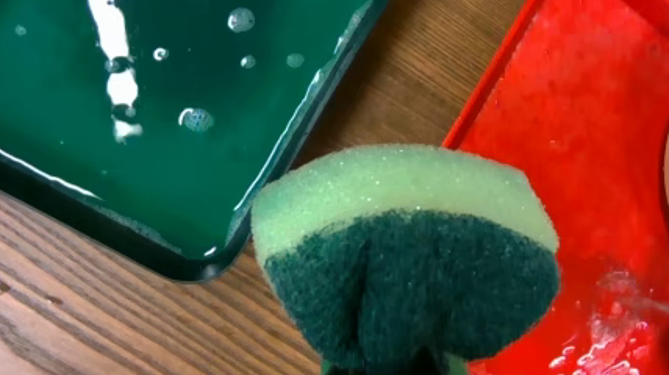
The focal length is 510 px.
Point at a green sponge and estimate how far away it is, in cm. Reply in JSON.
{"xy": [405, 236], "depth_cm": 7.6}
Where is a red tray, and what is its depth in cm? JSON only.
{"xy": [607, 50], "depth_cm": 33.3}
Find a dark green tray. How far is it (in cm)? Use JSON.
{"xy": [124, 44], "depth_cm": 26.5}
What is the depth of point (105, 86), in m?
0.26
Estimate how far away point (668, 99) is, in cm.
34.3
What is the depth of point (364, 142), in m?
0.30
